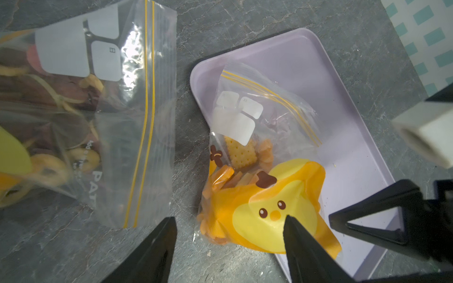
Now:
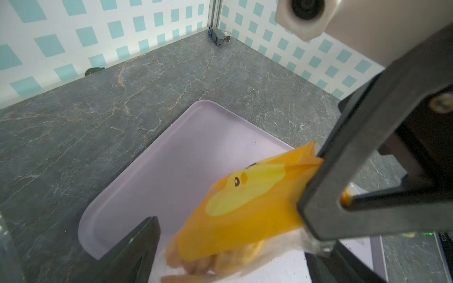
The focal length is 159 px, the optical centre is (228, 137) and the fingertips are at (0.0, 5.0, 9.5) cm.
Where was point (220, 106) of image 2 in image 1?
[322, 46]
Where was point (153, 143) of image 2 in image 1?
[252, 45]
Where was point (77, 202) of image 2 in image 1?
[189, 56]
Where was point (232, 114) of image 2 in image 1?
[328, 61]
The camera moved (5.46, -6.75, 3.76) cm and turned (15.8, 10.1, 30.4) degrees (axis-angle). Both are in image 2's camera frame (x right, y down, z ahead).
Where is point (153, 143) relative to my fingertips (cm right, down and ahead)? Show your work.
Match in image 1: (252, 45)
Lens distortion: small, but non-square pixels can throw off triangulation
Estimated depth ≈ 24.4 cm
Right of the camera = (x - centre x) * depth / focal length = (153 - 228) * 24.4 / 159 = -11.5 cm
Down from the camera = (y - centre y) * depth / focal length = (143 - 137) * 24.4 / 159 = 0.9 cm
Offset = (right, down, depth) - fingertips = (-11.5, 0.9, 24.4) - (0.0, 5.0, 9.5) = (-11.5, -4.1, 14.9) cm
If I closed now, would that point be between the fingertips? no
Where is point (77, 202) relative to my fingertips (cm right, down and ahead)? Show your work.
Match in image 1: (189, 56)
Lens distortion: small, but non-square pixels can throw off triangulation
Estimated depth ≈ 19.0 cm
Right of the camera ≈ -18.2 cm
Down from the camera ≈ 7.4 cm
Offset = (right, down, depth) - fingertips = (-18.2, 7.4, 19.0) - (0.0, 5.0, 9.5) = (-18.2, 2.4, 9.5) cm
If I closed now, would that point be between the fingertips? no
